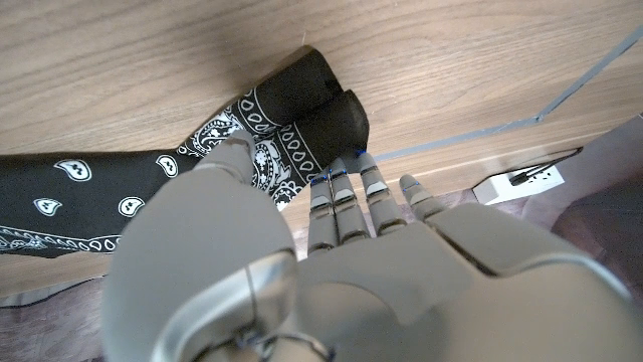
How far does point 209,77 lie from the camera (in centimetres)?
15.6

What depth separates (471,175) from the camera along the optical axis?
46.4 centimetres

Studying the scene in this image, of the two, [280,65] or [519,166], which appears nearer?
[280,65]

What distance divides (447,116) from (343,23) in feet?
0.572

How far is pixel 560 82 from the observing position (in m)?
0.241

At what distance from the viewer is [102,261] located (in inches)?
18.57

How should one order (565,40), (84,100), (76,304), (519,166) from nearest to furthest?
(84,100) < (565,40) < (519,166) < (76,304)

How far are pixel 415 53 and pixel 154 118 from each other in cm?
20.8

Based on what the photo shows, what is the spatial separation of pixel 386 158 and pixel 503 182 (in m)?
0.345

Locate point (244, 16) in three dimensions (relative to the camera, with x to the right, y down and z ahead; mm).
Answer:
(-41, -89, 127)

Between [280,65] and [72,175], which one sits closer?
[280,65]

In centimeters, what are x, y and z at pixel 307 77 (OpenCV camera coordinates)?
(-0.6, -7.1, 15.8)

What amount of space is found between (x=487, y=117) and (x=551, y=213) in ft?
1.426

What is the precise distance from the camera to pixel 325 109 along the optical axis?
0.170 metres

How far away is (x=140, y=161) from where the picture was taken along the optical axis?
7.95 inches

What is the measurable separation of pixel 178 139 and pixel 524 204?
0.703 metres

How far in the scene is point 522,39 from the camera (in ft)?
0.590

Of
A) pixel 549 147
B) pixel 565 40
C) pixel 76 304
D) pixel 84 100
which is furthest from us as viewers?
pixel 76 304

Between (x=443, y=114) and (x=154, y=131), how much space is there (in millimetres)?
285

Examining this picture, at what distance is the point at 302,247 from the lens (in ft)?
1.763

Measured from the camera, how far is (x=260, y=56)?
5.89 inches

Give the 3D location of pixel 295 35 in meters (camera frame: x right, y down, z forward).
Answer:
(-0.013, -0.088, 0.142)

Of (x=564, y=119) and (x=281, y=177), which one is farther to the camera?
(x=564, y=119)
